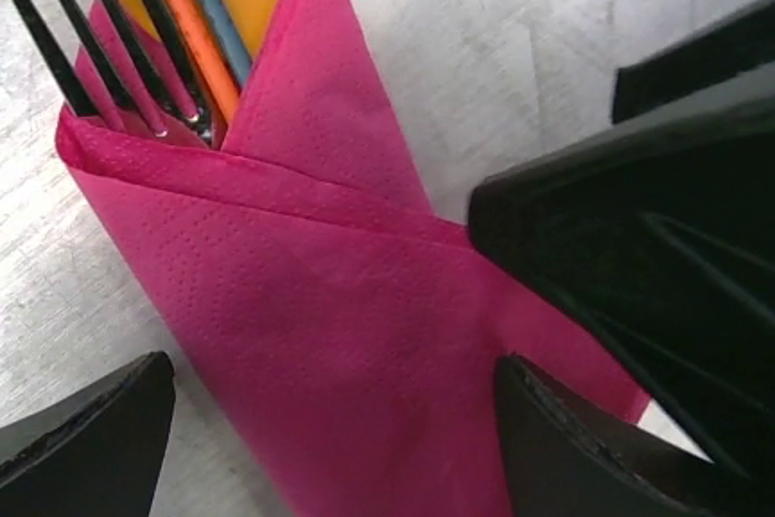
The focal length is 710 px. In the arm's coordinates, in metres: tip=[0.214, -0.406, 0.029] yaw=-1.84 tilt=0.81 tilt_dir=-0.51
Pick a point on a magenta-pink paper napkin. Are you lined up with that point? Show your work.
Magenta-pink paper napkin: pixel (339, 318)
Going straight down, the gripper lands at: (335, 367)
Error right in the image ~ -0.001 m
Error up in the image ~ 0.011 m
Image right, in the arm's axes = (cos(yaw), sin(yaw)) = (cos(-1.84), sin(-1.84)) = (-0.266, -0.964)
Image up, in the arm's axes = (-sin(yaw), cos(yaw)) = (0.964, -0.266)
Move = error right * image right + error up * image up = -0.001 * (-0.266, -0.964) + 0.011 * (0.964, -0.266) = (0.011, -0.002) m
Target = tip + move = (0.214, -0.406) + (0.011, -0.002) = (0.225, -0.408) m
Distance to move = sqrt(0.011**2 + (-0.002)**2) = 0.011 m
Lined up (within 0.02 m)? 0.011 < 0.02, so yes
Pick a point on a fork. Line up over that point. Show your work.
Fork: pixel (196, 117)
Going straight down, the gripper lands at: (335, 367)
Error right in the image ~ -0.029 m
Error up in the image ~ 0.051 m
Image right, in the arm's axes = (cos(yaw), sin(yaw)) = (cos(-1.84), sin(-1.84)) = (-0.266, -0.964)
Image up, in the arm's axes = (-sin(yaw), cos(yaw)) = (0.964, -0.266)
Move = error right * image right + error up * image up = -0.029 * (-0.266, -0.964) + 0.051 * (0.964, -0.266) = (0.057, 0.014) m
Target = tip + move = (0.214, -0.406) + (0.057, 0.014) = (0.271, -0.392) m
Distance to move = sqrt(0.057**2 + 0.014**2) = 0.059 m
Lined up to begin with (within 0.02 m)? 0.059 >= 0.02, so no
